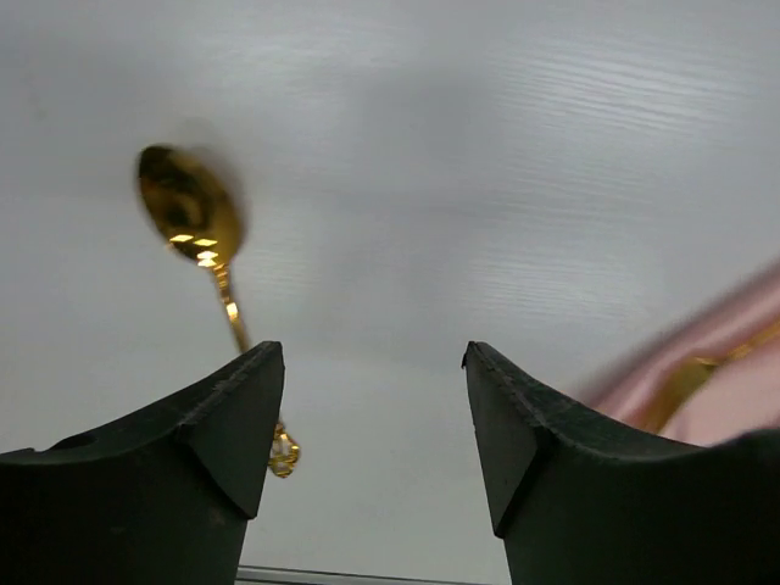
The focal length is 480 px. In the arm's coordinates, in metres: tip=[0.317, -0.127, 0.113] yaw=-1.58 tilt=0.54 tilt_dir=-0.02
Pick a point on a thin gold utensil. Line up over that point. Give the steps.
Thin gold utensil: at (188, 201)
Going straight down, the gripper lands at: (380, 259)
Offset right in the picture: about -0.087 m
Offset up in the picture: about 0.035 m
Picture right, in the arm's axes = (cos(yaw), sin(yaw)) = (cos(-1.58), sin(-1.58)) = (-0.009, -1.000)
Picture up, in the arm's axes = (-sin(yaw), cos(yaw)) = (1.000, -0.009)
Move = offset right * picture right + offset up * picture up = -0.087 * (-0.009, -1.000) + 0.035 * (1.000, -0.009) = (0.036, 0.087) m
Goal = tip + move = (0.317, -0.127) + (0.036, 0.087) = (0.353, -0.040) m
Length of the move = sqrt(0.036^2 + 0.087^2) = 0.094 m
Lined up before the move (within 0.02 m)? 0.094 >= 0.02, so no
